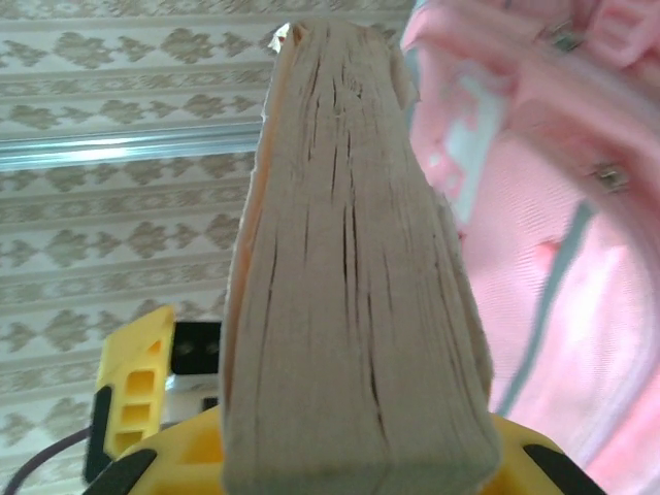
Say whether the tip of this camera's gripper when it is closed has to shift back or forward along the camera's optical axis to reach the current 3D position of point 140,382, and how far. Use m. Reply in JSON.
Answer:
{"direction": "forward", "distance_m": 0.071}

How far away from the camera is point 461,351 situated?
6.0 centimetres

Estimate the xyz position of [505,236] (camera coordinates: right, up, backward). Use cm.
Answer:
(10.3, 0.6, -24.0)

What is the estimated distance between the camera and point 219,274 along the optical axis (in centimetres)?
71.6

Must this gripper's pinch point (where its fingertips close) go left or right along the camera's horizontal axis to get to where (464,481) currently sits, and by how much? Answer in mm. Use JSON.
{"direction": "right", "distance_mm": 17}

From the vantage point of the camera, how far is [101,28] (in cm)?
50.6

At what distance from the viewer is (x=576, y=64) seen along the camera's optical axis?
194 mm

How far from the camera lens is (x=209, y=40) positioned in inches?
21.80

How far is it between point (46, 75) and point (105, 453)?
61.4 centimetres

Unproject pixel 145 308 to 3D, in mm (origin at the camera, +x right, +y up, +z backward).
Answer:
(-319, -105, -683)

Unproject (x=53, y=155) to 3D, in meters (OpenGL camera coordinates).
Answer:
(-0.497, 0.163, -0.707)

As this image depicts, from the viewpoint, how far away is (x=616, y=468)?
0.194 metres

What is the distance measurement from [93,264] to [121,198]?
0.127 metres

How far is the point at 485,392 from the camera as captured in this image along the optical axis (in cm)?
6.0

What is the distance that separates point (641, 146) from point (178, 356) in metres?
0.267

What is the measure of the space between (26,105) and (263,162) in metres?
0.738

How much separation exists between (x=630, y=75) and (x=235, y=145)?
0.684m

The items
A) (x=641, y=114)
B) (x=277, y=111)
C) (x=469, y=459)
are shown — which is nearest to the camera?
(x=469, y=459)

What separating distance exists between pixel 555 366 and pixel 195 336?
0.219 m

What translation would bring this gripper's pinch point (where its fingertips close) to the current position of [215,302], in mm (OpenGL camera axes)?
(-207, -61, -610)

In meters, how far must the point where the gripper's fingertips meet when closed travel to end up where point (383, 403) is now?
0.041

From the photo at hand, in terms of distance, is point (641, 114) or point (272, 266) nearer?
point (272, 266)

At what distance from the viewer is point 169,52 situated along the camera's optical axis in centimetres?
56.2

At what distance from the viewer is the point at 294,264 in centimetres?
6.4

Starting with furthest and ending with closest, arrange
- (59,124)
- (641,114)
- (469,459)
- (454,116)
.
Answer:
(59,124) → (454,116) → (641,114) → (469,459)

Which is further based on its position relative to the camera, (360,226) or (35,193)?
(35,193)

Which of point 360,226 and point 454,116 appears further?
point 454,116
